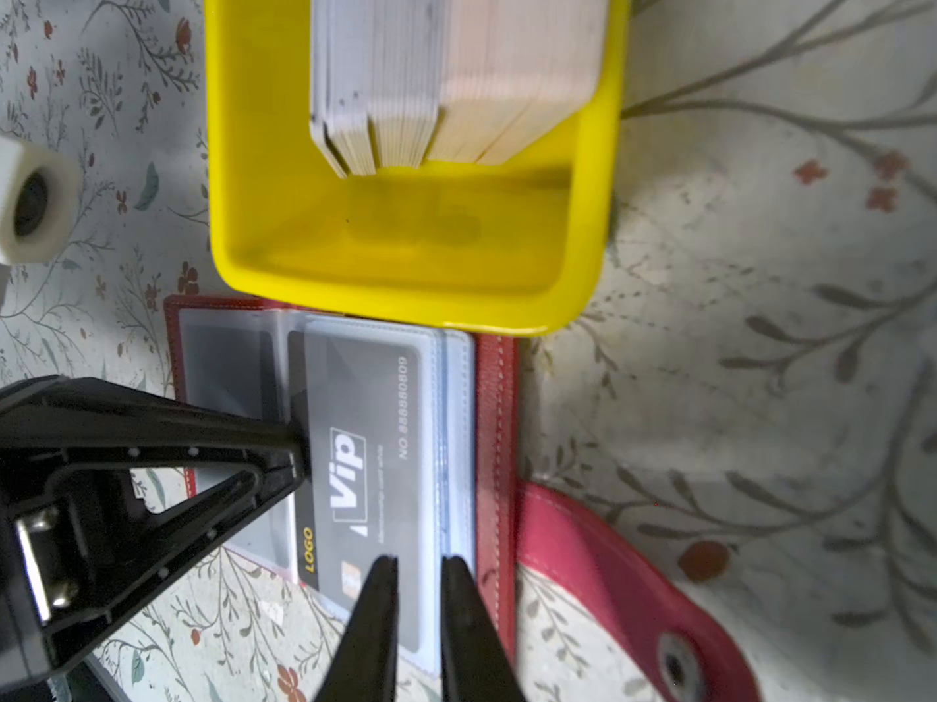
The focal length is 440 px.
Please say distance from gripper finger tip until the dark credit card at (x=358, y=461). I need it in cm. Answer in a sentence.
=> The dark credit card at (x=358, y=461) is 4.8 cm away.
